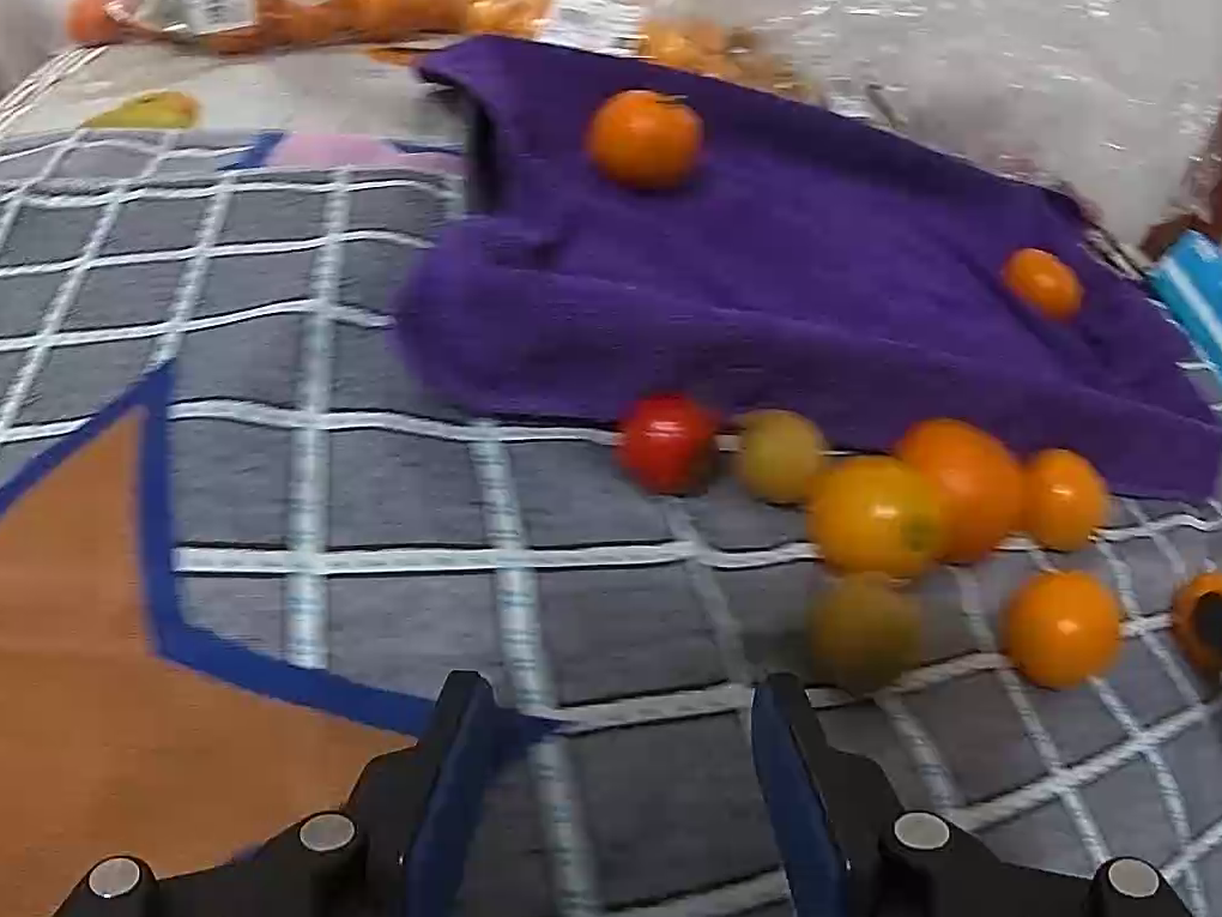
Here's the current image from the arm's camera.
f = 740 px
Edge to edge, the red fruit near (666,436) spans 1 inch.
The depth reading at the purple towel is 11 inches.
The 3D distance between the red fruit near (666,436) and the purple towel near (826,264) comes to 6 inches.
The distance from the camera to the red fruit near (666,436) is 7 inches.
